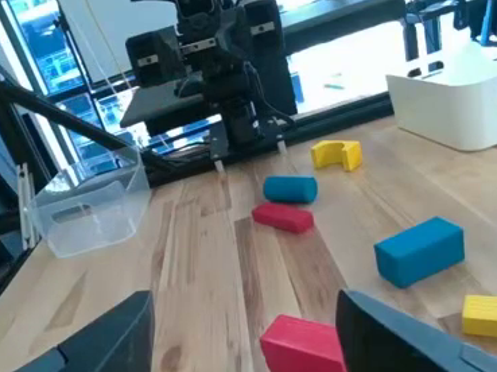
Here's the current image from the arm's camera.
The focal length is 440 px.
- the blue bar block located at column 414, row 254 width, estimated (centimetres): 3.9
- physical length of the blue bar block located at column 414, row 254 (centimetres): 6.8
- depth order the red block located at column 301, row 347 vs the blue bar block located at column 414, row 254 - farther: blue bar block
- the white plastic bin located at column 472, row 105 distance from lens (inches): 18.7
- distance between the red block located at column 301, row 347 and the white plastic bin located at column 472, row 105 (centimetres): 36.7
